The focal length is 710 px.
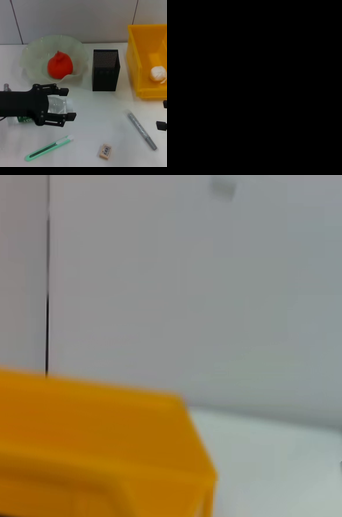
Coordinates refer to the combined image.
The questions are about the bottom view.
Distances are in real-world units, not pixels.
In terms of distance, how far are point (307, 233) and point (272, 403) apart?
0.656 ft

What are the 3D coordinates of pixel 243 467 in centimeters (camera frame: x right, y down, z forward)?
(7.1, 11.9, 68.6)

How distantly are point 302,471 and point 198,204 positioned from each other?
31.1 centimetres

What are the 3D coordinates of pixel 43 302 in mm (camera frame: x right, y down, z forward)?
(-151, -51, 855)

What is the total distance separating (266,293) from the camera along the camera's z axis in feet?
2.608

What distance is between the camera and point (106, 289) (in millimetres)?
837

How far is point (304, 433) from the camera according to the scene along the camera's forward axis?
0.784 metres

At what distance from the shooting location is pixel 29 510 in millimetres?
417

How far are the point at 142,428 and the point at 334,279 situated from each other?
0.347 metres

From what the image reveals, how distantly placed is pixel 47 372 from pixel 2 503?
0.474m

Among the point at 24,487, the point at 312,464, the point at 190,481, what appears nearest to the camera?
the point at 24,487

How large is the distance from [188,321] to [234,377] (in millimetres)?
84

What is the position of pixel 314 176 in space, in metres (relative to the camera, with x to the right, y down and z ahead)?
(0.150, -0.177, 0.751)

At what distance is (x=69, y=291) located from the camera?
33.38 inches

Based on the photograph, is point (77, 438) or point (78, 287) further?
point (78, 287)

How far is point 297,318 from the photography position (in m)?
0.795

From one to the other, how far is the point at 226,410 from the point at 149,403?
1.109ft

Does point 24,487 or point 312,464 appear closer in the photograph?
point 24,487

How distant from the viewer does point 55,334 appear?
2.848 ft

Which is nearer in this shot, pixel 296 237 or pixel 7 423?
pixel 7 423

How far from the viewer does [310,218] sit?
0.764 m

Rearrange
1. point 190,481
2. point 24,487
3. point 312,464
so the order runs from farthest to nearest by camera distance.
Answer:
point 312,464
point 190,481
point 24,487

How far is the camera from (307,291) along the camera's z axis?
0.784 m
